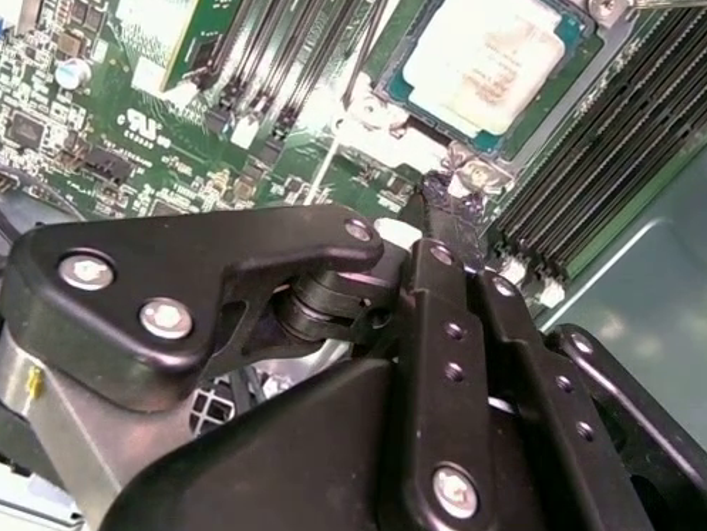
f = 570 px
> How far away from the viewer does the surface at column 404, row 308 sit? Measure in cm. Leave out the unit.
10.2
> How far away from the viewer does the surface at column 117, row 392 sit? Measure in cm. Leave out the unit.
6.9
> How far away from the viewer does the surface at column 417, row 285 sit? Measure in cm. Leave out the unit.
10.6
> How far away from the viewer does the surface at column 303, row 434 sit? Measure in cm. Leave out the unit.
7.0
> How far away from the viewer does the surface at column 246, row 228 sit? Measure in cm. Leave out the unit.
9.8
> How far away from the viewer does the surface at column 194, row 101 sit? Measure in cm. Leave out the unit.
21.0
